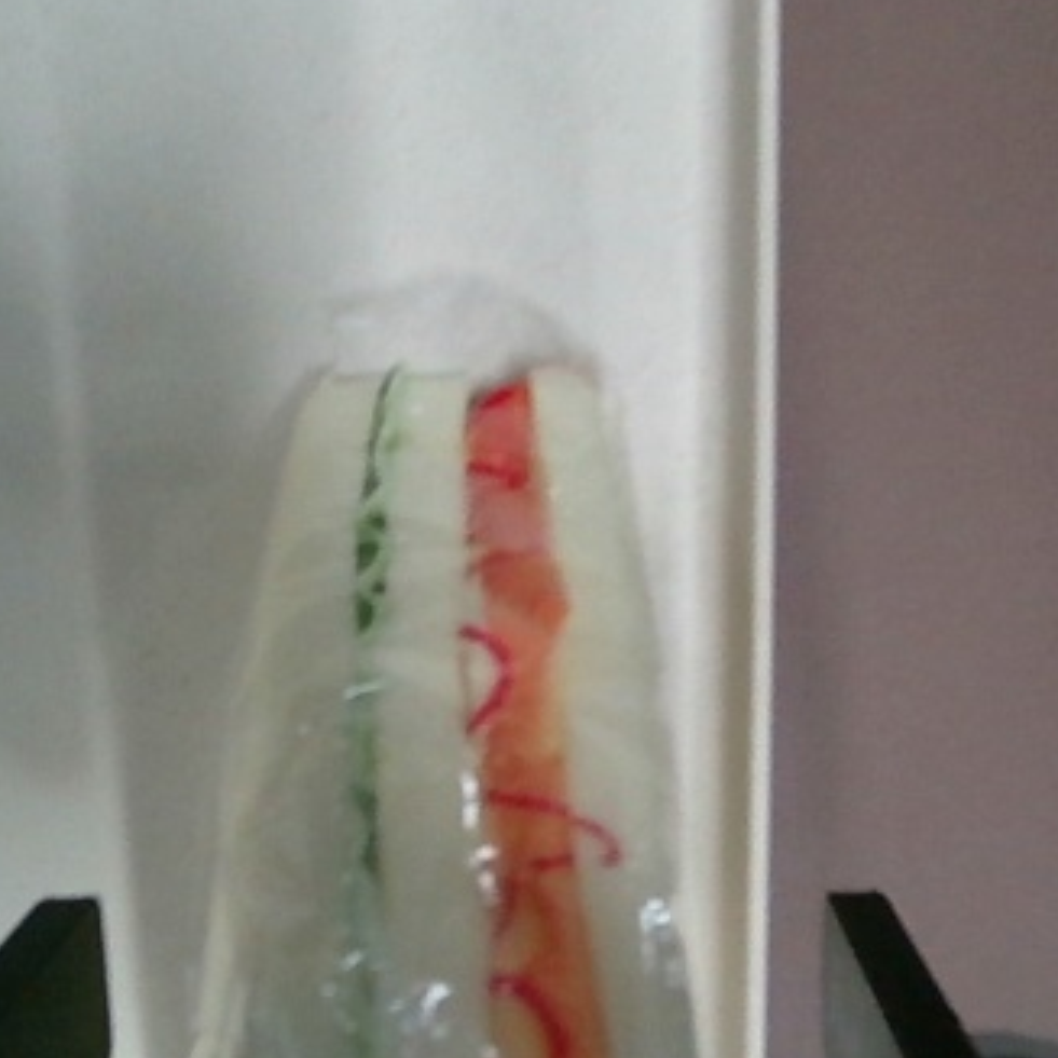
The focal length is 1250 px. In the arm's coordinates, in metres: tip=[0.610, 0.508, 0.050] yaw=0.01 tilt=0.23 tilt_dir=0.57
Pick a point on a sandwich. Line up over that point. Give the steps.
Sandwich: at (461, 836)
Spot straight below the gripper: (476, 908)
Offset right in the image ≈ -0.003 m
Offset up in the image ≈ 0.014 m
Image right, in the arm's axes = (cos(yaw), sin(yaw)) = (cos(0.01), sin(0.01)) = (1.000, 0.010)
Image up, in the arm's axes = (-sin(yaw), cos(yaw)) = (-0.010, 1.000)
Move = offset right · image right + offset up · image up = -0.003 · (1.000, 0.010) + 0.014 · (-0.010, 1.000) = (-0.003, 0.014) m
Goal = tip + move = (0.610, 0.508) + (-0.003, 0.014) = (0.607, 0.522) m
Length of the move = √((-0.003)² + 0.014²) = 0.014 m
Already lined up (within 0.02 m)? 0.014 < 0.02, so yes
